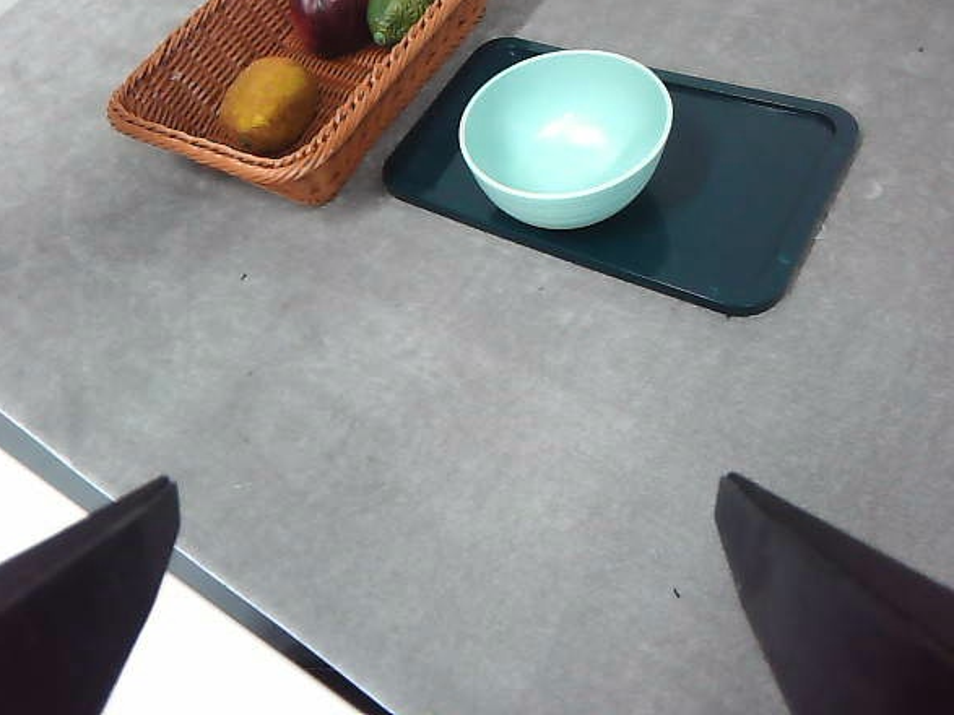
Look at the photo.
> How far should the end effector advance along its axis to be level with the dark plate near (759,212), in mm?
312 millimetres
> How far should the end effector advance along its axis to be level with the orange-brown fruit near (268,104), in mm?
406 millimetres
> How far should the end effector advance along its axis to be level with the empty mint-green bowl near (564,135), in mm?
378 millimetres
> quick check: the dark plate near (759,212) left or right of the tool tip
right
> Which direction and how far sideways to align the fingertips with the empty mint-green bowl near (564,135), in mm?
right by 75 millimetres
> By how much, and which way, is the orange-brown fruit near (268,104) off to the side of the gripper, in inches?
left by 4.7 inches
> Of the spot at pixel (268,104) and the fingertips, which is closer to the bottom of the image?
the fingertips
